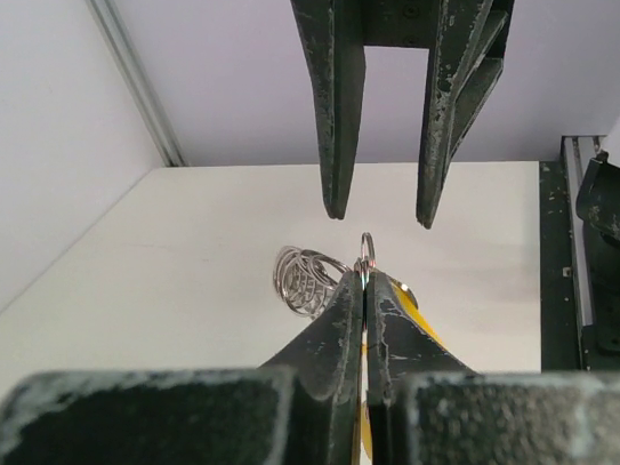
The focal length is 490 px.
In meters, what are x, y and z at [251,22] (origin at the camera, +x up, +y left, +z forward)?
(0.331, 0.089, 0.787)

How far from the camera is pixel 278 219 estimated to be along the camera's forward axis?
0.741m

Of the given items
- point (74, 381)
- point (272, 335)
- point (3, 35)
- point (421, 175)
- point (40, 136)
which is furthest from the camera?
point (40, 136)

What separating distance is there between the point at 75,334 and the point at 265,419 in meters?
0.692

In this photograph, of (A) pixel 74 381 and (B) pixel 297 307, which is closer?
(A) pixel 74 381

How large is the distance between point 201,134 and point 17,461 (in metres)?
0.970

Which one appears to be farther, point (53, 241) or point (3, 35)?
point (53, 241)

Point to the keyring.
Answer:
(305, 278)

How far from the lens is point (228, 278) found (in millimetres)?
663

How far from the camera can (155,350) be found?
23.38 inches

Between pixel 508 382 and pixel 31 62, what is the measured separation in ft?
2.844

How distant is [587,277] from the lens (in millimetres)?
489

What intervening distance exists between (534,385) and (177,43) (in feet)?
3.014

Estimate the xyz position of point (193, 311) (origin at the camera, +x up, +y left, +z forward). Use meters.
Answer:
(-0.097, 0.141, 0.629)

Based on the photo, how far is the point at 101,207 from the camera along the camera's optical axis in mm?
876

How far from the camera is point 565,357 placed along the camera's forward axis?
445 mm

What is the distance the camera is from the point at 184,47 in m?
0.857

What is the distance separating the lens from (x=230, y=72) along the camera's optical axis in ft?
2.816
